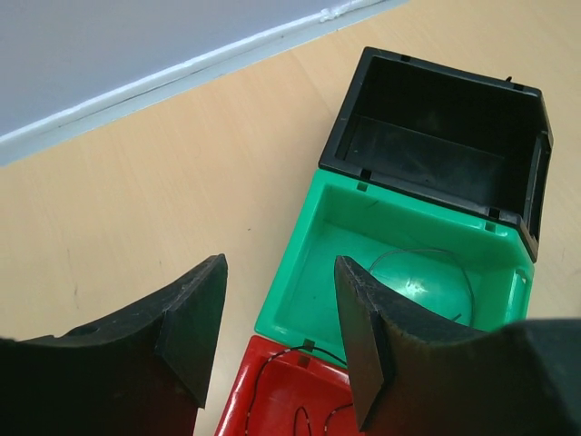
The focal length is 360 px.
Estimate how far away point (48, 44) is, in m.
0.311
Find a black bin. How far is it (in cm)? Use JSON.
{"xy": [452, 138], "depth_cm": 33.7}
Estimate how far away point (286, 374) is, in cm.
27.5
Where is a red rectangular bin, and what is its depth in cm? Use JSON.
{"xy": [301, 386], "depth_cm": 27.1}
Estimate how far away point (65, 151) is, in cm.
35.6
